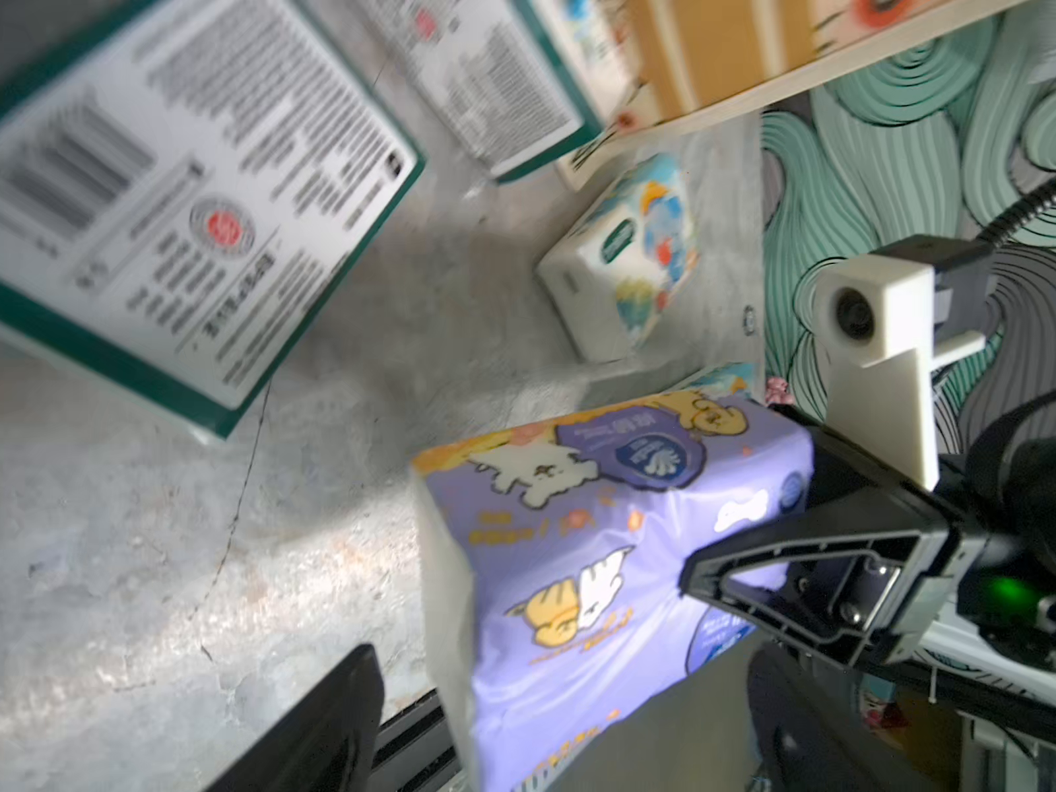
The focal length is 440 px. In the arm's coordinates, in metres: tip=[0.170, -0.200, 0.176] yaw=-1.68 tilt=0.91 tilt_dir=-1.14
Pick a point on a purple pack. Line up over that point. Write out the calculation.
Purple pack: at (579, 549)
Spot straight below the gripper: (506, 621)
Error right in the picture ~ 0.020 m
Error up in the picture ~ 0.013 m
Picture right, in the arm's axes = (cos(yaw), sin(yaw)) = (cos(-1.68), sin(-1.68)) = (-0.109, -0.994)
Picture up, in the arm's axes = (-sin(yaw), cos(yaw)) = (0.994, -0.109)
Move = error right * picture right + error up * picture up = 0.020 * (-0.109, -0.994) + 0.013 * (0.994, -0.109) = (0.011, -0.021) m
Goal = tip + move = (0.170, -0.200) + (0.011, -0.021) = (0.181, -0.221) m
Distance to move = sqrt(0.011**2 + (-0.021)**2) = 0.024 m
Lined up before moving (within 0.02 m)? 0.024 >= 0.02, so no
